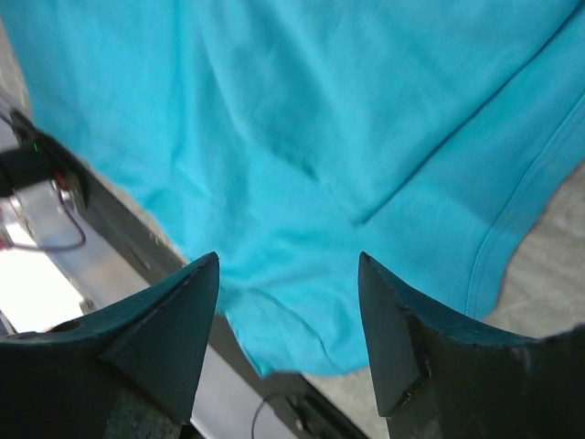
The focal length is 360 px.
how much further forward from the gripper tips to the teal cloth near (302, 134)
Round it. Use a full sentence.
In the pointing direction, the distance still to close between the jaws and the teal cloth near (302, 134) is 0.09 m.
